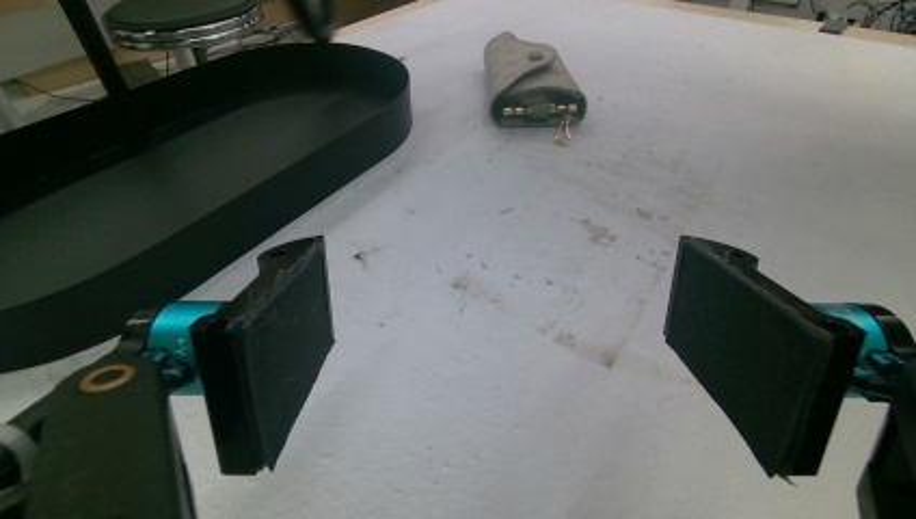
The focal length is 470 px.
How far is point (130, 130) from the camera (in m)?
0.287
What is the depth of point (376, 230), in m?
0.233
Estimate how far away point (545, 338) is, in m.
0.182
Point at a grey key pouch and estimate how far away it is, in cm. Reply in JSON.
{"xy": [536, 91], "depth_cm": 29.9}
